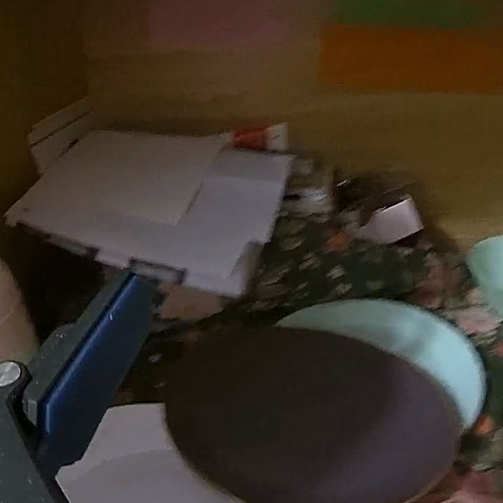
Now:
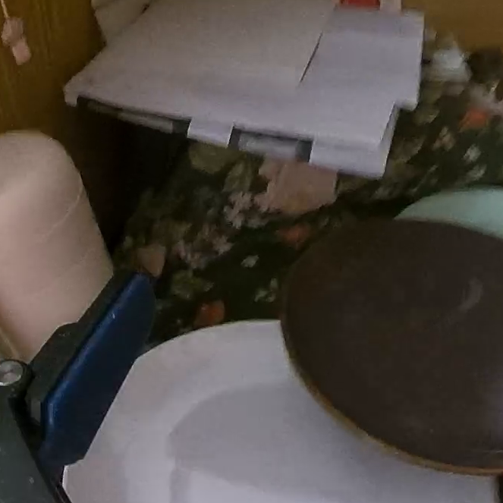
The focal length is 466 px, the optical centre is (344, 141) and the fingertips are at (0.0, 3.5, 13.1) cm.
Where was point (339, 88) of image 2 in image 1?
[209, 227]
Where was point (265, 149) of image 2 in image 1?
[154, 275]
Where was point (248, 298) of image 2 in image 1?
[151, 386]
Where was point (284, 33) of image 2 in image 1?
[175, 177]
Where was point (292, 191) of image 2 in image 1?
[185, 304]
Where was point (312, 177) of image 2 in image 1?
[196, 294]
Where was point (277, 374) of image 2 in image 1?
[158, 447]
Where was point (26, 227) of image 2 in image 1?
out of view
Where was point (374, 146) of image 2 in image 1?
[225, 277]
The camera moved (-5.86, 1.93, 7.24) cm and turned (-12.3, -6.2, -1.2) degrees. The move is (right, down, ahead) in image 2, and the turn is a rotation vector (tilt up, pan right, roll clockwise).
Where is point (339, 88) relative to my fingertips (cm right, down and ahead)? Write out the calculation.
Match in image 1: (209, 227)
Lens distortion: too large to triangulate
Estimated depth ~ 25.8 cm
Right of the camera = (x - centre x) * depth / focal length = (339 - 344) * 25.8 / 466 = -0.3 cm
Down from the camera = (y - centre y) * depth / focal length = (88 - 141) * 25.8 / 466 = -2.9 cm
Offset = (right, down, depth) - fingertips = (-0.3, -2.9, 25.8) - (0.0, 3.5, 13.1) = (-0.3, -6.4, 12.7) cm
Between the fingers? no
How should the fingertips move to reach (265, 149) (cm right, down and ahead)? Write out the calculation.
Match in image 1: (154, 275)
Lens distortion: too large to triangulate
Estimated depth ~ 24.5 cm
Right of the camera = (x - centre x) * depth / focal length = (265 - 344) * 24.5 / 466 = -4.2 cm
Down from the camera = (y - centre y) * depth / focal length = (149 - 141) * 24.5 / 466 = 0.4 cm
Offset = (right, down, depth) - fingertips = (-4.2, 0.4, 24.5) - (0.0, 3.5, 13.1) = (-4.2, -3.1, 11.4) cm
Between the fingers? no
